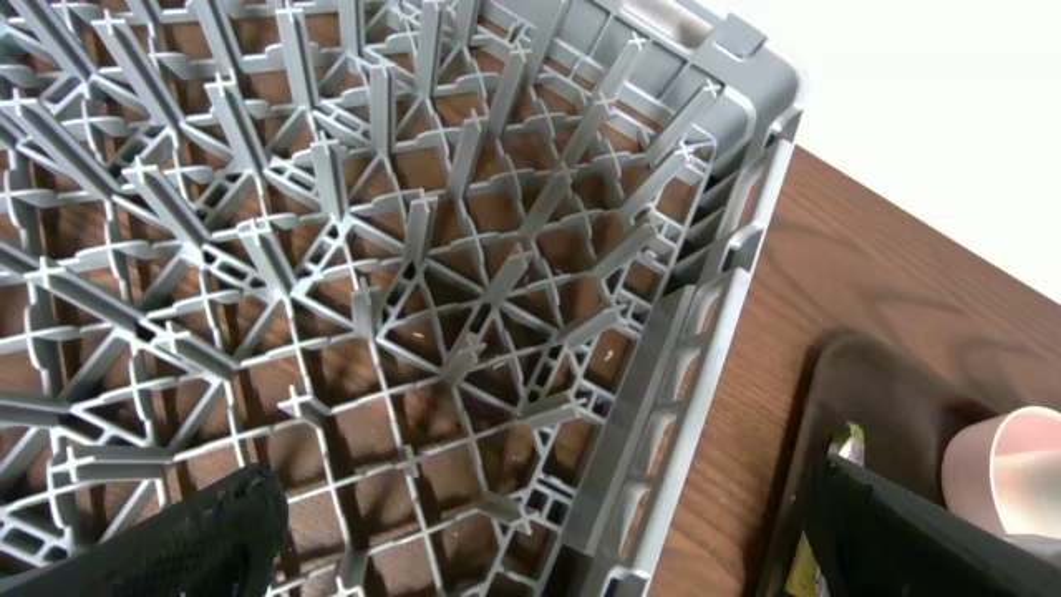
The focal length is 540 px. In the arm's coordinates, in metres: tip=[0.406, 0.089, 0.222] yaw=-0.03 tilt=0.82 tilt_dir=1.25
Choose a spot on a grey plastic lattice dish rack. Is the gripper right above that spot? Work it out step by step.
Grey plastic lattice dish rack: at (388, 218)
Going straight down, the gripper lands at: (417, 479)
Gap right in the image ≈ -0.028 m
Gap up in the image ≈ 0.153 m
Image right, in the arm's axes = (cos(yaw), sin(yaw)) = (cos(-0.03), sin(-0.03)) = (1.000, -0.030)
Image up, in the arm's axes = (-sin(yaw), cos(yaw)) = (0.030, 1.000)
Move = gap right · image right + gap up · image up = -0.028 · (1.000, -0.030) + 0.153 · (0.030, 1.000) = (-0.023, 0.154) m
New position = tip + move = (0.406, 0.089) + (-0.023, 0.154) = (0.383, 0.243) m
Distance to move = √((-0.023)² + 0.154²) = 0.156 m
Lined up (within 0.02 m)? 0.156 ≥ 0.02, so no
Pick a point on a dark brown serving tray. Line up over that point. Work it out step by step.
Dark brown serving tray: at (874, 390)
Going straight down, the gripper lands at: (417, 479)
Gap right in the image ≈ 0.331 m
Gap up in the image ≈ 0.063 m
Image right, in the arm's axes = (cos(yaw), sin(yaw)) = (cos(-0.03), sin(-0.03)) = (1.000, -0.030)
Image up, in the arm's axes = (-sin(yaw), cos(yaw)) = (0.030, 1.000)
Move = gap right · image right + gap up · image up = 0.331 · (1.000, -0.030) + 0.063 · (0.030, 1.000) = (0.333, 0.053) m
New position = tip + move = (0.406, 0.089) + (0.333, 0.053) = (0.739, 0.142) m
Distance to move = √(0.333² + 0.053²) = 0.337 m
Already lined up (within 0.02 m)? 0.337 ≥ 0.02, so no
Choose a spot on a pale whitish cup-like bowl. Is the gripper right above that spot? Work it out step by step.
Pale whitish cup-like bowl: at (1022, 431)
Going straight down, the gripper lands at: (417, 479)
Gap right in the image ≈ 0.407 m
Gap up in the image ≈ 0.031 m
Image right, in the arm's axes = (cos(yaw), sin(yaw)) = (cos(-0.03), sin(-0.03)) = (1.000, -0.030)
Image up, in the arm's axes = (-sin(yaw), cos(yaw)) = (0.030, 1.000)
Move = gap right · image right + gap up · image up = 0.407 · (1.000, -0.030) + 0.031 · (0.030, 1.000) = (0.408, 0.019) m
New position = tip + move = (0.406, 0.089) + (0.408, 0.019) = (0.814, 0.108) m
Distance to move = √(0.408² + 0.019²) = 0.408 m
Lined up (within 0.02 m)? 0.408 ≥ 0.02, so no
